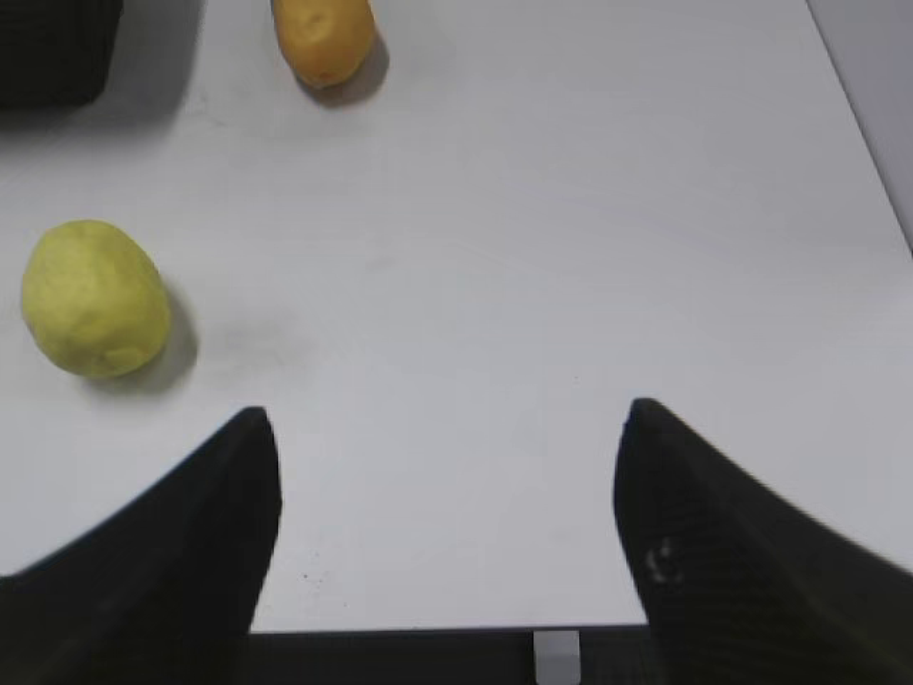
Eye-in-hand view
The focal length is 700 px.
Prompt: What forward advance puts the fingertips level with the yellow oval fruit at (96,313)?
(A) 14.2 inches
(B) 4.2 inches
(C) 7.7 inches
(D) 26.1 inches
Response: (C)

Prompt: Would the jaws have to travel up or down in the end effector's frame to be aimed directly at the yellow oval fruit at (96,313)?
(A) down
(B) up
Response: (A)

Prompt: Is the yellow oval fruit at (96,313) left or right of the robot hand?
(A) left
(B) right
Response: (A)

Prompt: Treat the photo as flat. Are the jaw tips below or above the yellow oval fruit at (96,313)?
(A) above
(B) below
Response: (B)

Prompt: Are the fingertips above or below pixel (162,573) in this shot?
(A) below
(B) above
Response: (B)

